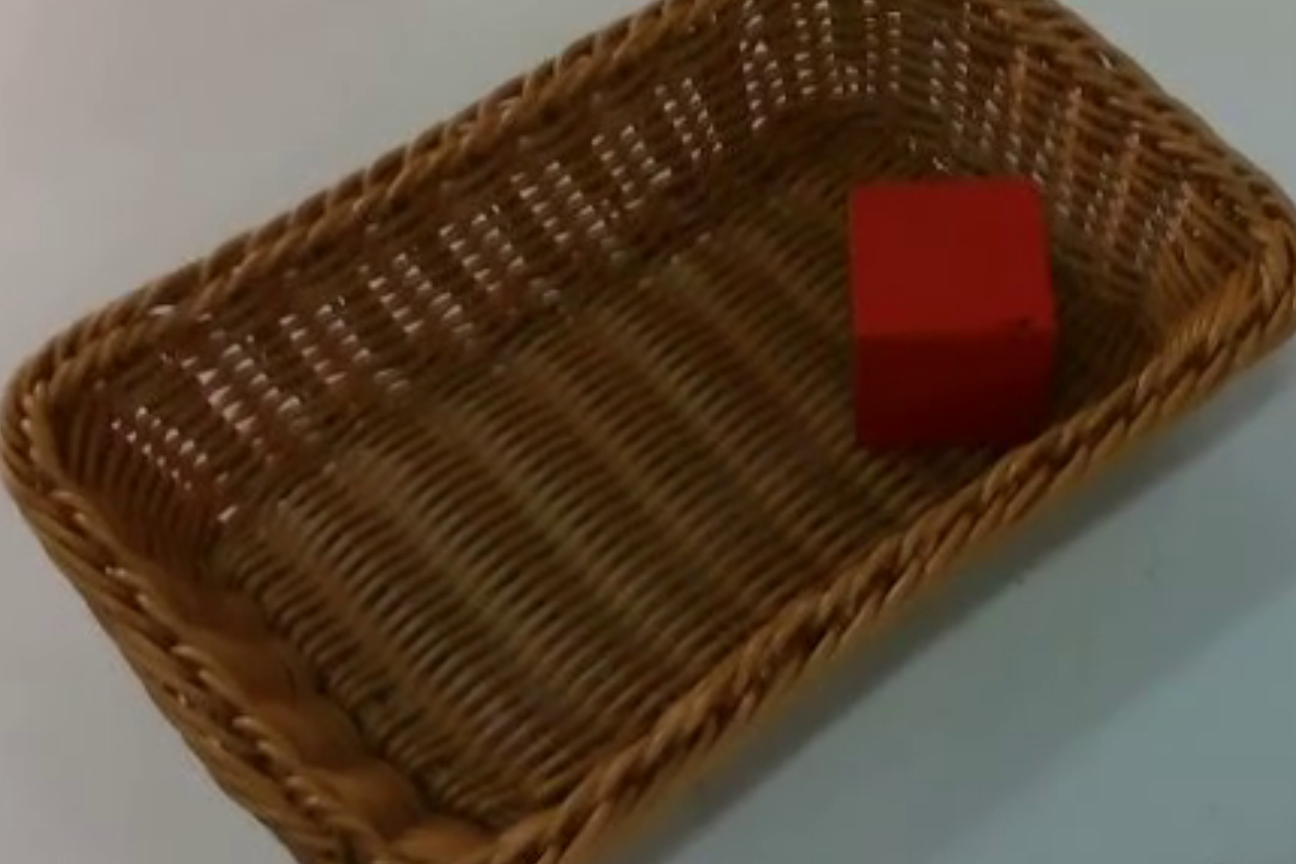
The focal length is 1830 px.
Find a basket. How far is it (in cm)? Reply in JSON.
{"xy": [789, 651], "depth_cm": 41.7}
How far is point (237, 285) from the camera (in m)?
0.46
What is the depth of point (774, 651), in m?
0.41
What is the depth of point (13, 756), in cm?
46.7
